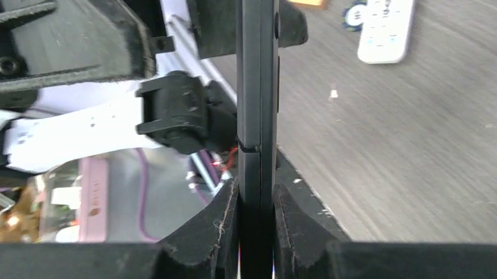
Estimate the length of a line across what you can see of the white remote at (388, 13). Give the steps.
True size ≈ 5.1 cm
Edges: (366, 9), (411, 17)
Apparent size = √((411 - 366)² + (17 - 9)²) = 46 px
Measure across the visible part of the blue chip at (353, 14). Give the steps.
True size ≈ 3.8 cm
Edges: (349, 30), (357, 0)
Apparent size = √((357 - 349)² + (30 - 0)²) = 31 px
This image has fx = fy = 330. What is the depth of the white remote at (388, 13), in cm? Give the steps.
Distance = focal length · true size / apparent size = 330 · 5.1 / 46 = 36.6 cm
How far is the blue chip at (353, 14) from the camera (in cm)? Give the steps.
Distance = focal length · true size / apparent size = 330 · 3.8 / 31 = 40.5 cm
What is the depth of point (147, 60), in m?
0.092
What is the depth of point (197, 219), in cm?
9.7
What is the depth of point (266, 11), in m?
0.091
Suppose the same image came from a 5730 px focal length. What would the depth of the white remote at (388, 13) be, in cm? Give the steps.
Distance = focal length · true size / apparent size = 5730 · 5.1 / 46 = 635.3 cm
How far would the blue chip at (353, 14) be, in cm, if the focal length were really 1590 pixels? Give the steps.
Distance = focal length · true size / apparent size = 1590 · 3.8 / 31 = 194.9 cm
